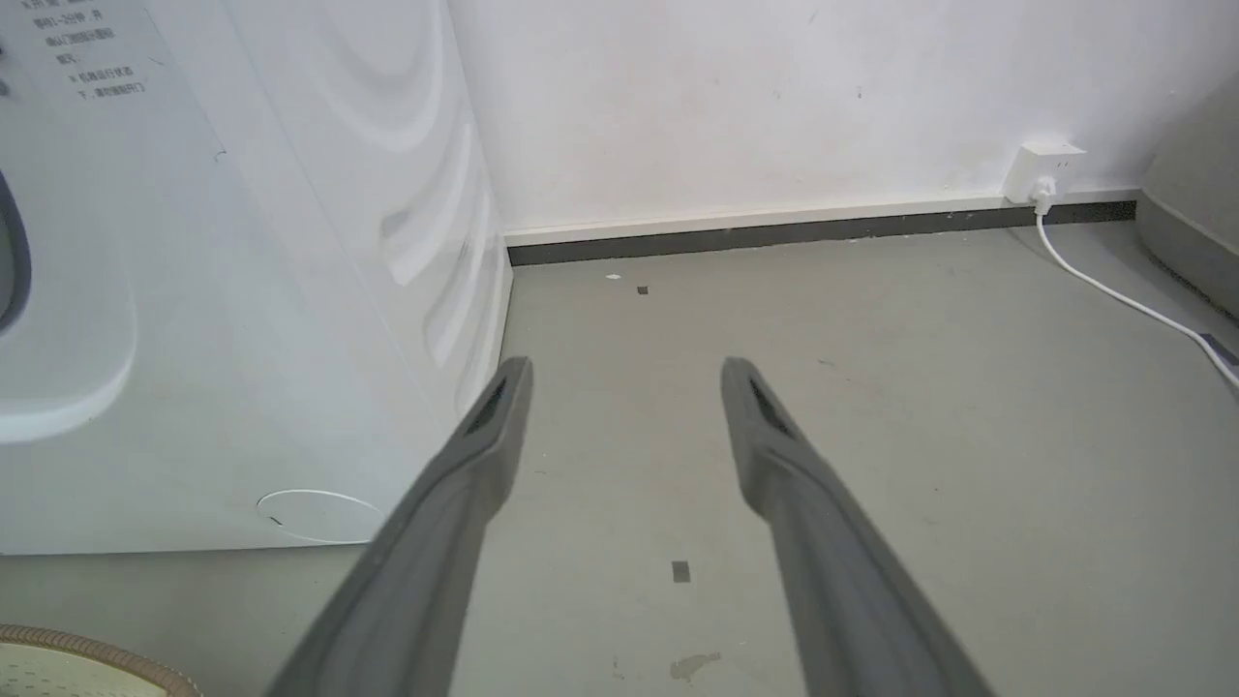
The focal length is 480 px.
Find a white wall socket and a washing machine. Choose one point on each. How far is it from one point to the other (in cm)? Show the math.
White wall socket: pixel (1042, 158), depth ≈ 74.3 cm
Washing machine: pixel (256, 272), depth ≈ 24.5 cm
Gap across the image ≈ 91.7 cm
Depth gap = 74.3 − 24.5 = 49.8 cm
Total distance = √(gap across the image² + depth gap²) = √(91.7² + 49.8²) = 104.4 cm
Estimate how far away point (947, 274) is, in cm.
77.7
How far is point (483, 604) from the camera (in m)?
0.464
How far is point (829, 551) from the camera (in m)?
0.069
